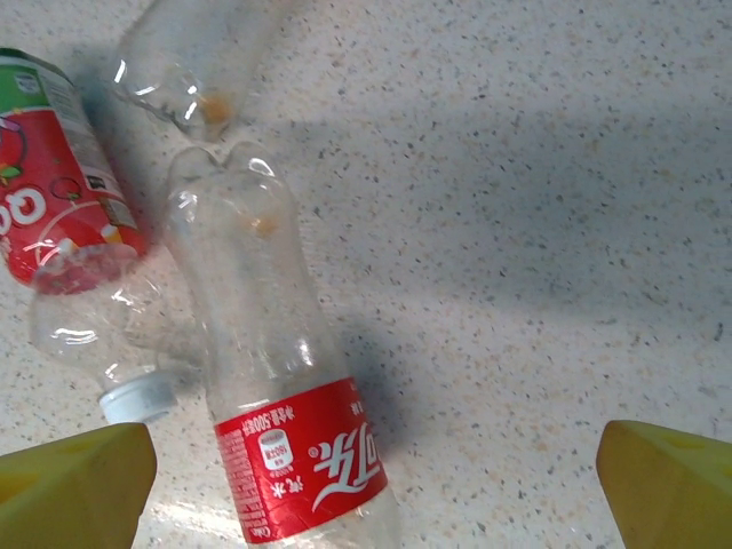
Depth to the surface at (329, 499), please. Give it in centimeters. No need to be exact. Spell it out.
Sixteen centimetres.

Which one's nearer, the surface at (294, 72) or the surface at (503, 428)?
The surface at (503, 428).

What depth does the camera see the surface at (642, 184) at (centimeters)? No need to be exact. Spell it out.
Twenty centimetres.

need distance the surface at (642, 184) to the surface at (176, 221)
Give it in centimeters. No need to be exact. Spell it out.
Twenty-four centimetres.

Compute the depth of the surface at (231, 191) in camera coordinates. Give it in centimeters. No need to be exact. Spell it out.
Twenty-five centimetres.

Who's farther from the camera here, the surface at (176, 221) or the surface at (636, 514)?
The surface at (176, 221).

